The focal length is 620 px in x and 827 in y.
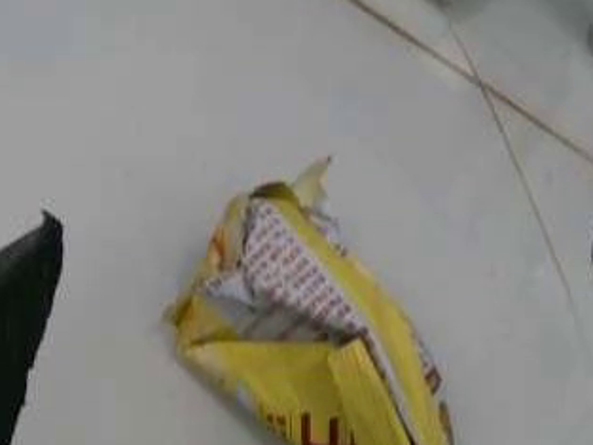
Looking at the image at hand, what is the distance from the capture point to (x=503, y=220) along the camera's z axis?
279 millimetres

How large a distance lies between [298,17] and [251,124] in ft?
0.250

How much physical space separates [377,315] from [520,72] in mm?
234

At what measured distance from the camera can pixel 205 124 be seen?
249 mm

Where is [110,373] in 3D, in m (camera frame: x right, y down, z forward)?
(-0.055, 0.033, 0.177)

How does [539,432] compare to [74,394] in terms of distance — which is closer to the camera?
[74,394]

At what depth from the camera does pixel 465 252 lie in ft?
0.850

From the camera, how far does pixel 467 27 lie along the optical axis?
1.212 ft

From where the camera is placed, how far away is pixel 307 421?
0.171m

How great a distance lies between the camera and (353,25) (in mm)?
328

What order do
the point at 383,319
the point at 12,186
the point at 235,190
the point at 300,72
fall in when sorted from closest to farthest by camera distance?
1. the point at 383,319
2. the point at 12,186
3. the point at 235,190
4. the point at 300,72

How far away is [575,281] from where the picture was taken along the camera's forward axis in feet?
0.894

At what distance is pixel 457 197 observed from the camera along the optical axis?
27.8 centimetres

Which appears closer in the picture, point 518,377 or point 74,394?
point 74,394

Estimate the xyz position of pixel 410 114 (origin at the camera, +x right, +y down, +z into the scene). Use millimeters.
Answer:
(54, -39, 301)

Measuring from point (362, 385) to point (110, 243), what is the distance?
0.305 ft

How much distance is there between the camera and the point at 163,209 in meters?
0.218

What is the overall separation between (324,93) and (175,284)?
117 millimetres

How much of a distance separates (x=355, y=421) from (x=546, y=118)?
231 mm

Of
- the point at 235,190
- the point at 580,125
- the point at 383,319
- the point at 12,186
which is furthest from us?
the point at 580,125

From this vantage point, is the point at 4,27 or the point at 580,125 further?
the point at 580,125

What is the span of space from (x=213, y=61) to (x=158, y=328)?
0.114 meters

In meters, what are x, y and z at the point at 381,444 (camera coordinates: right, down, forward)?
(0.022, 0.043, 0.159)
